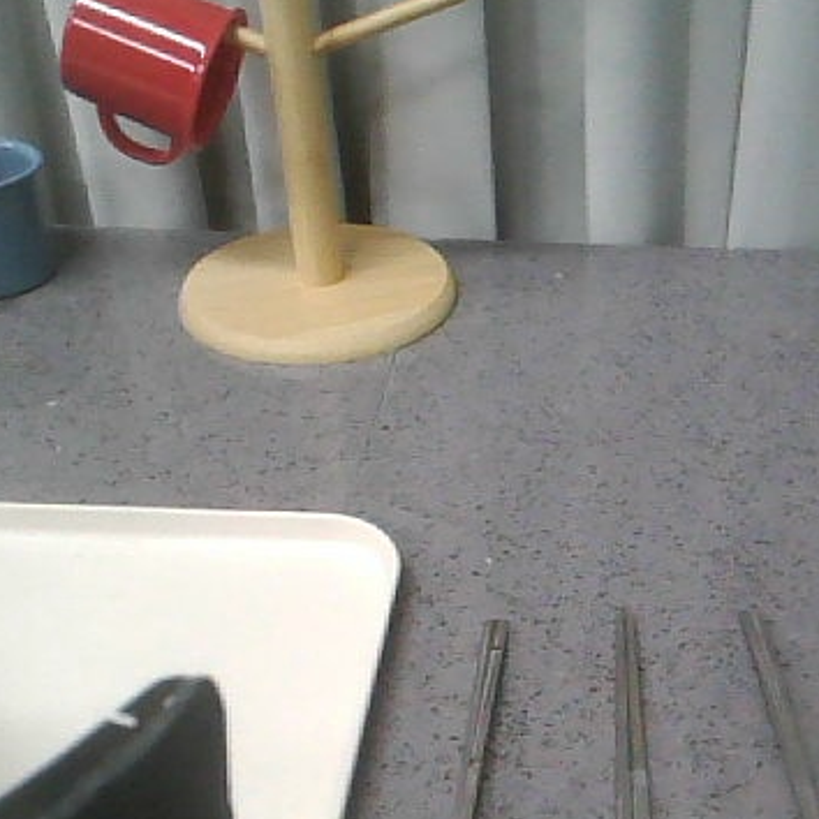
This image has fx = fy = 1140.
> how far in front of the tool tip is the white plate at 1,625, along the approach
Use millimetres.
270 mm
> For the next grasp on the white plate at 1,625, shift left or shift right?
left
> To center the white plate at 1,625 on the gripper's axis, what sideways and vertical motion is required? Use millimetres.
left by 214 mm / down by 141 mm
